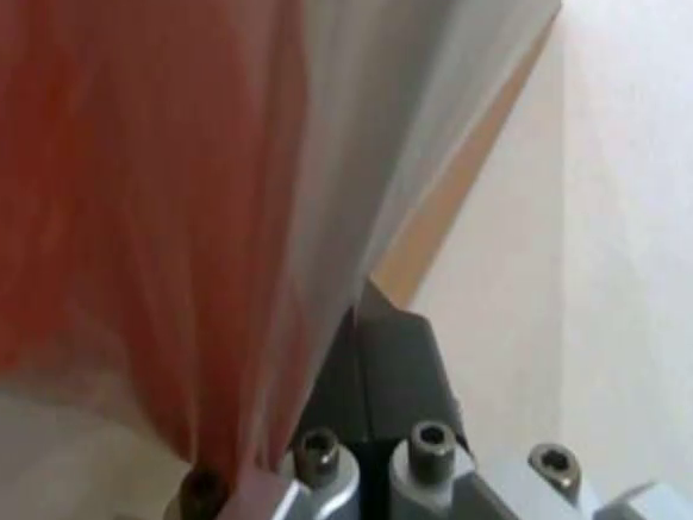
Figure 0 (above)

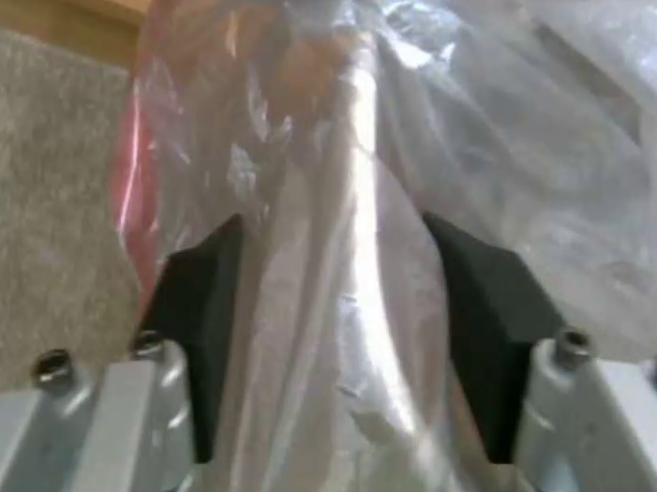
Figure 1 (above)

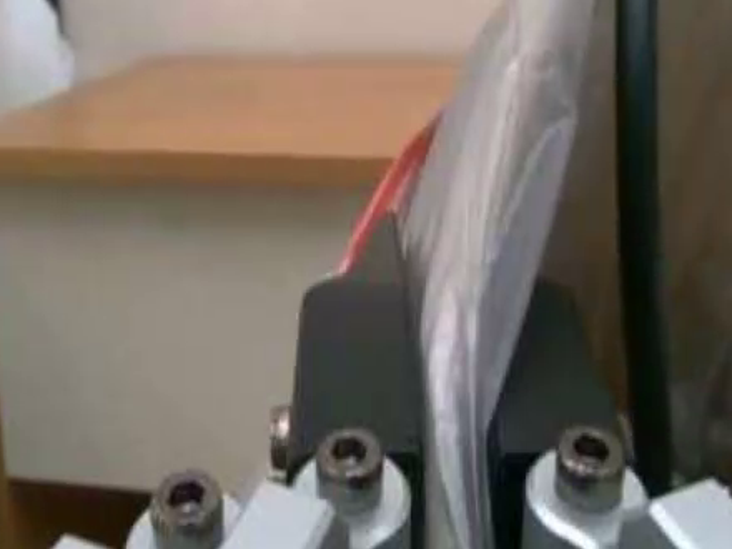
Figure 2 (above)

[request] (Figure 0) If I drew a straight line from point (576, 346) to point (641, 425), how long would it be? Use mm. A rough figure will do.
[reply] 78
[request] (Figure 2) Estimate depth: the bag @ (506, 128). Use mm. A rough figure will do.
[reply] 111
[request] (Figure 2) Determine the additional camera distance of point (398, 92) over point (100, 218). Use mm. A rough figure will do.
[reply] 108
